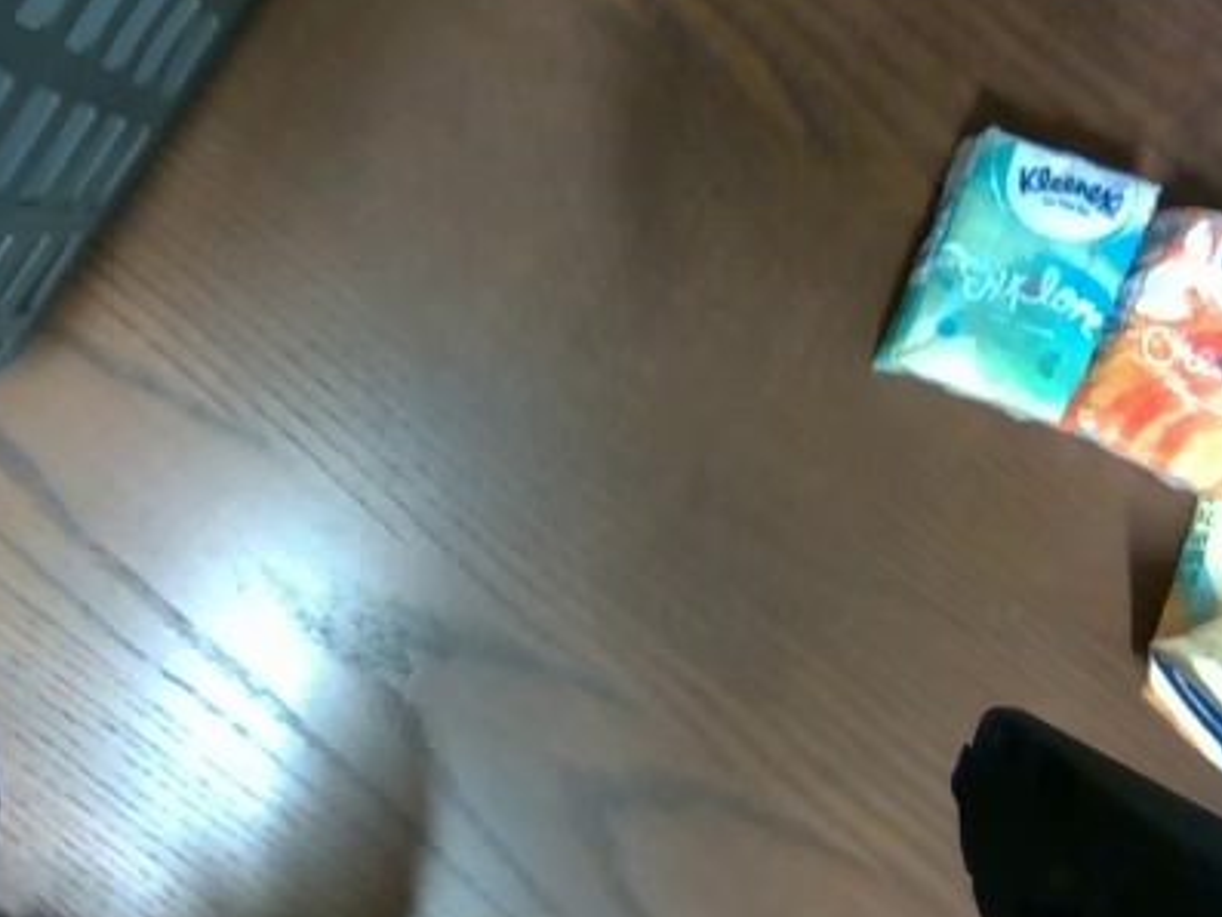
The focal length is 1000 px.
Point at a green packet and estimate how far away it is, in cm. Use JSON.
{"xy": [1045, 216], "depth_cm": 28.2}
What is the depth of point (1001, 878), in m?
0.088
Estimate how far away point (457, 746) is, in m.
0.339
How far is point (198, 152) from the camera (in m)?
0.324
